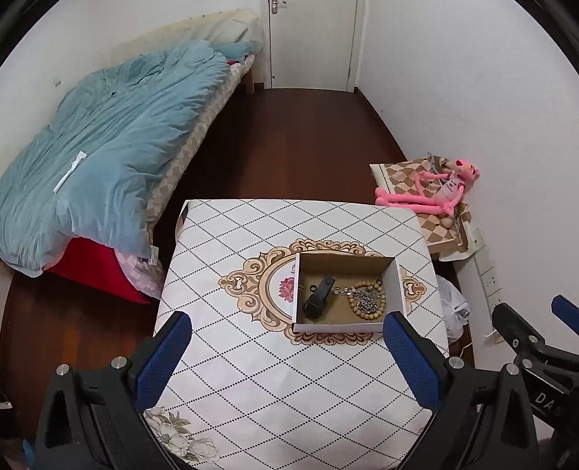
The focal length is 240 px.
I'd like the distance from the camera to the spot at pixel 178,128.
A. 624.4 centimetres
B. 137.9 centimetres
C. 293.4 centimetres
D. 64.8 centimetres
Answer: D. 64.8 centimetres
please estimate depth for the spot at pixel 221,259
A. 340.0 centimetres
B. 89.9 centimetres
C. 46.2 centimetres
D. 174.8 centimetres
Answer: C. 46.2 centimetres
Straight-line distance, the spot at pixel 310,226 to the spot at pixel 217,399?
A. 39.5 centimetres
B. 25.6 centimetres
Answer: A. 39.5 centimetres
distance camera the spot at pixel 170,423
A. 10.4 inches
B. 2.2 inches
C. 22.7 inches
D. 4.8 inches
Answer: A. 10.4 inches
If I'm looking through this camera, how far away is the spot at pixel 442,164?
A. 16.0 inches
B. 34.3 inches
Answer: B. 34.3 inches
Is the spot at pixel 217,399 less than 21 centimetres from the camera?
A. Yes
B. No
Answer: B. No
